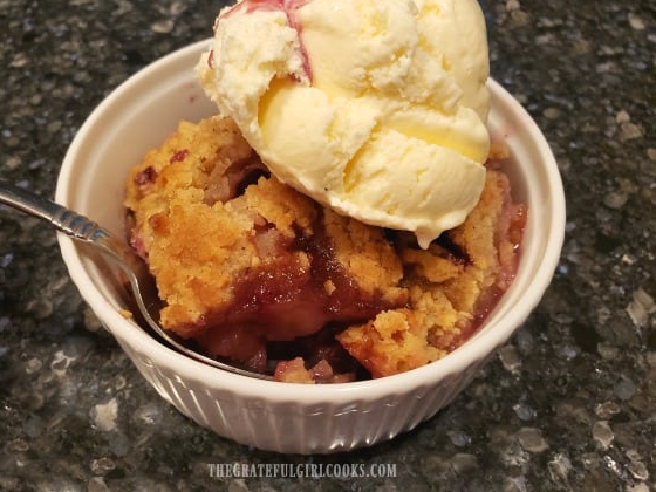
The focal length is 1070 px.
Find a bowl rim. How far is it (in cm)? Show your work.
Pixel: (308, 390)
Edge pixels: (62, 253), (537, 299)
Size in pixels = sqrt((537 - 62)**2 + (299 - 253)**2) = 477 px
Physical size ~ 9.3 cm
Depth = focal length * physical size / size in pixels = 1070 * 9.3 / 477 = 20.9 cm
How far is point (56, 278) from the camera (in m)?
0.276
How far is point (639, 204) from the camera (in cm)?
29.2
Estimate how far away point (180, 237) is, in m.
0.222
